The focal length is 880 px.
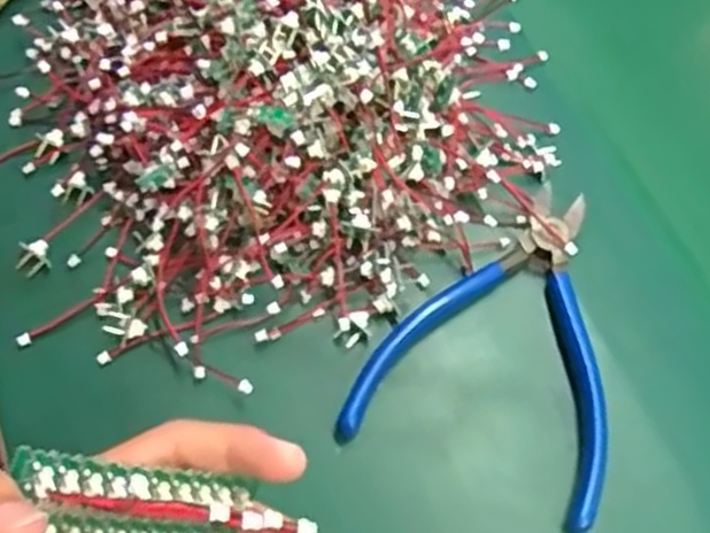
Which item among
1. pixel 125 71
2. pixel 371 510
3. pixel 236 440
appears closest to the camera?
pixel 236 440

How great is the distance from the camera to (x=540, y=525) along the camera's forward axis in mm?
348

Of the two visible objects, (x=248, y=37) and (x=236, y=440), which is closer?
(x=236, y=440)

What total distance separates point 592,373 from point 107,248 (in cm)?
21.1

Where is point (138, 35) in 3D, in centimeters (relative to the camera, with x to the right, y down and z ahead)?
(-10.0, -10.7, 39.9)

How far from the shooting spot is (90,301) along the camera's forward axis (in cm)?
36.9

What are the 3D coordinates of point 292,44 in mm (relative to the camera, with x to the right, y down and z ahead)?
(-27, -96, 375)

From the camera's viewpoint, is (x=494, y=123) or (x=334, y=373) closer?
(x=334, y=373)

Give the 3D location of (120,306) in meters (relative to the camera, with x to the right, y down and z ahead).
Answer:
(-0.099, 0.017, 0.369)

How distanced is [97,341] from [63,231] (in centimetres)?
5.3

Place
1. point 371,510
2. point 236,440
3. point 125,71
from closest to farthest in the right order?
point 236,440, point 371,510, point 125,71

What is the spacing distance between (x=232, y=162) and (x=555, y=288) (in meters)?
0.147

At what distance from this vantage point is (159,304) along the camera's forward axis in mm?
369

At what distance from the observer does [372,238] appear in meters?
0.372

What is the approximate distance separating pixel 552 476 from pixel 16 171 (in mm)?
268

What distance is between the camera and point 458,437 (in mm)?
363

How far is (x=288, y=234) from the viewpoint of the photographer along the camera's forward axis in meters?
0.375

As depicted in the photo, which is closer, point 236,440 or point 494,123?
point 236,440

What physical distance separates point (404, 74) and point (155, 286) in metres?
0.142

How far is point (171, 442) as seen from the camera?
0.283 metres

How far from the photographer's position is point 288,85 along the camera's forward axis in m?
0.364

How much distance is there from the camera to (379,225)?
0.372 metres

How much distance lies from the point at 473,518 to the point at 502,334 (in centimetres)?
7.9
